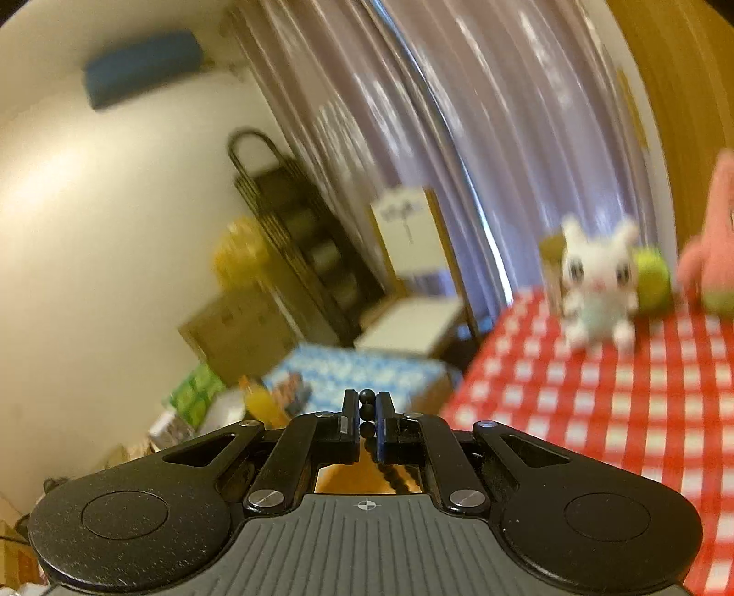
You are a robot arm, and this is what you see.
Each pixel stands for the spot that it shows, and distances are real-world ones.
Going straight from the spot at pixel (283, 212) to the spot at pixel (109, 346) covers 1.31m.
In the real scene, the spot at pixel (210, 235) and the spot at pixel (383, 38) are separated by 1.42m, point to point.
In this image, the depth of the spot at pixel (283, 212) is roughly 2.05m.
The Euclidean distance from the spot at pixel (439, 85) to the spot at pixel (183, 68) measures 1.70m.
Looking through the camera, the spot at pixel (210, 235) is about 1.81m away.
